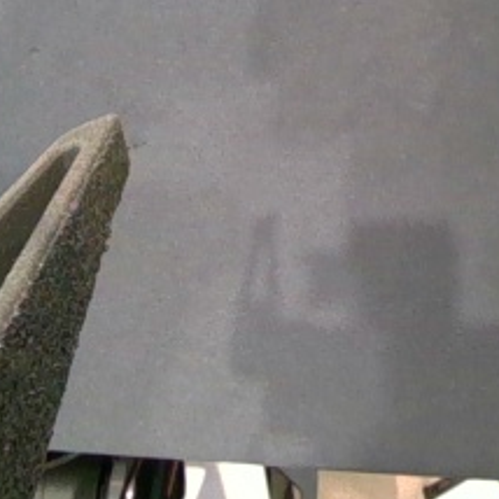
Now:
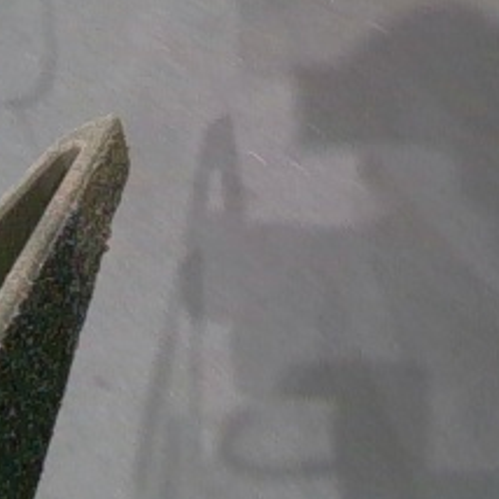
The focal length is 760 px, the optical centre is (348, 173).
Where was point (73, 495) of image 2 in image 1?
[23, 140]
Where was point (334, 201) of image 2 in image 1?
out of view
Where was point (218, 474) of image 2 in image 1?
[123, 98]
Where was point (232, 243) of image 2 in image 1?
out of view
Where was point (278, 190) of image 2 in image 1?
out of view
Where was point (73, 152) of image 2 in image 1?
on the gripper
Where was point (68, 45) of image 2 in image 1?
out of view
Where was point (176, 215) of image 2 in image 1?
out of view
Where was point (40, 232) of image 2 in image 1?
on the gripper
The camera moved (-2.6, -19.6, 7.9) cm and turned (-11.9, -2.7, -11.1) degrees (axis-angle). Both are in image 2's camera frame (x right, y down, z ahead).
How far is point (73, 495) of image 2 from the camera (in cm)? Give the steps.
Match in image 1: (23, 140)
Lens distortion: small
With the camera's turn undone = (23, 140) rotated by (11.9, 2.7, 11.1) degrees = (81, -80)
Disparity in y = -80 - 495 = -575 px
Pixels from centre = -80 - 173 = -253 px
Depth = (focal length * move down - pixels from centre * move ahead) / disparity = (760 * (-19.6) - (-253) * 7.9) / (-575) = (-14896 - (-1998.7)) / (-575) = -12897.3 / (-575) = 22.4 cm
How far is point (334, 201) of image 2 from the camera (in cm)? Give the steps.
Match in image 1: out of view, so can't triangulate
Estimated depth ~ 20.3 cm
